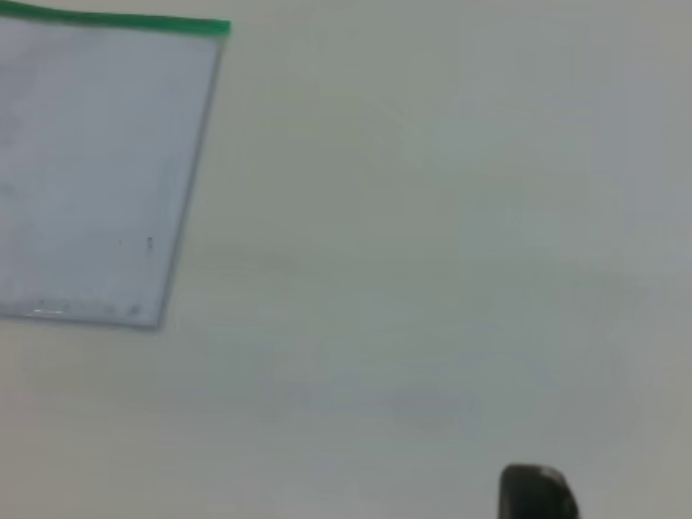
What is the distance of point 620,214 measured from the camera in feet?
1.88

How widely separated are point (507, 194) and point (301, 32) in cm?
18.0

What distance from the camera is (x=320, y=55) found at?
24.77 inches

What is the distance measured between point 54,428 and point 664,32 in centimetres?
46.3

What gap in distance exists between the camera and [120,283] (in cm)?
53.7

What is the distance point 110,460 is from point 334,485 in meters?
0.11

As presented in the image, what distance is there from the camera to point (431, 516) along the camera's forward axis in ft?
1.57

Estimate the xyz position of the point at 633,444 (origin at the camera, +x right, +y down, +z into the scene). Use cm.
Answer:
(15.0, 9.7, 50.0)

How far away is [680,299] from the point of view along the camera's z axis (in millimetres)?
544

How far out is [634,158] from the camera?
1.950 ft

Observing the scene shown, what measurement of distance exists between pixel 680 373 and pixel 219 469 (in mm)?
252

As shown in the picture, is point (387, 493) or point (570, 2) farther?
point (570, 2)

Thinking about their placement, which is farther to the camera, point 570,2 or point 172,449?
point 570,2

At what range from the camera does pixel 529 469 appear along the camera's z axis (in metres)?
0.49

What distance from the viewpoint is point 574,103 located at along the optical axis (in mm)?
615

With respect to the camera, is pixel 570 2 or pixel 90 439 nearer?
pixel 90 439

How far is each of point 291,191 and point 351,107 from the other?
0.243 feet

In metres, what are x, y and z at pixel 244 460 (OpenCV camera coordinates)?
(-0.052, 0.103, 0.490)

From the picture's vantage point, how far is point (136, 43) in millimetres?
629

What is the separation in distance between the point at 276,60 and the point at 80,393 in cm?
25.2

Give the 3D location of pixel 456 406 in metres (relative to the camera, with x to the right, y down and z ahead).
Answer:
(0.059, 0.078, 0.508)
